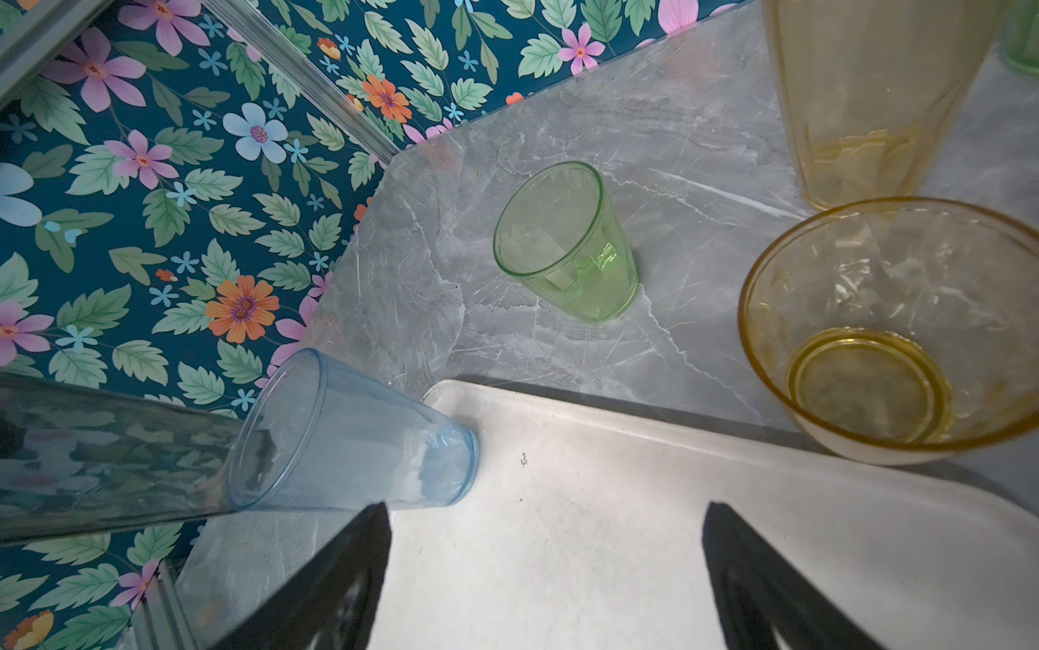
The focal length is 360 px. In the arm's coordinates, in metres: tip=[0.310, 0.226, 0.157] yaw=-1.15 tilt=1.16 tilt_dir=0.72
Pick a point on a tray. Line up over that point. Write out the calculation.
Tray: at (564, 558)
Where the gripper would land: (689, 550)
Offset right in the picture ~ -0.076 m
Offset up in the picture ~ -0.001 m
Picture right, in the arm's axes = (cos(yaw), sin(yaw)) = (cos(-1.15), sin(-1.15)) = (0.408, -0.913)
Picture up, in the arm's axes = (-sin(yaw), cos(yaw)) = (0.913, 0.408)
Move = offset right * picture right + offset up * picture up = -0.076 * (0.408, -0.913) + (-0.001) * (0.913, 0.408) = (-0.032, 0.069) m
Goal = tip + move = (0.310, 0.226) + (-0.032, 0.069) = (0.278, 0.295) m
Distance to move = sqrt((-0.032)**2 + 0.069**2) = 0.076 m
Lined up before moving (within 0.02 m)? 0.076 >= 0.02, so no
